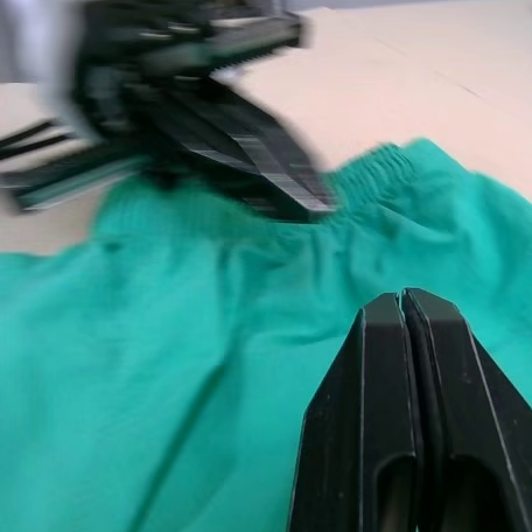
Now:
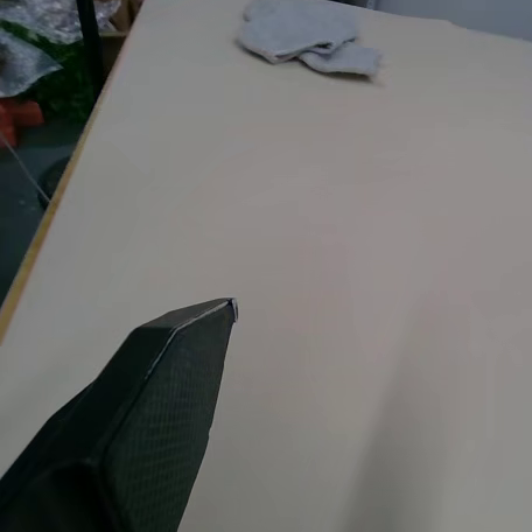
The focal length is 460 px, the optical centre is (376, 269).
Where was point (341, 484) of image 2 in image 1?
out of view
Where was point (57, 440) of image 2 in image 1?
on the gripper
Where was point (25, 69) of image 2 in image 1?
out of view
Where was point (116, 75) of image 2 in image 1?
out of view
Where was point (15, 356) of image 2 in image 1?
out of view
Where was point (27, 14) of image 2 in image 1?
out of view
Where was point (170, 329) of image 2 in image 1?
on the gripper
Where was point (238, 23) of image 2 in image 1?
hidden
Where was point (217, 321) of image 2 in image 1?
on the gripper
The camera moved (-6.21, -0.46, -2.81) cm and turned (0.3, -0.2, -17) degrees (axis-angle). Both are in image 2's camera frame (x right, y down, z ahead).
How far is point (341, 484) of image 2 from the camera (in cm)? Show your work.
Match in image 1: out of view, so can't triangulate
Depth ~ 13.8 cm
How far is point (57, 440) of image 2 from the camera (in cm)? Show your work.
Match in image 1: it moves with the camera, so can't triangulate
Depth ~ 5.5 cm
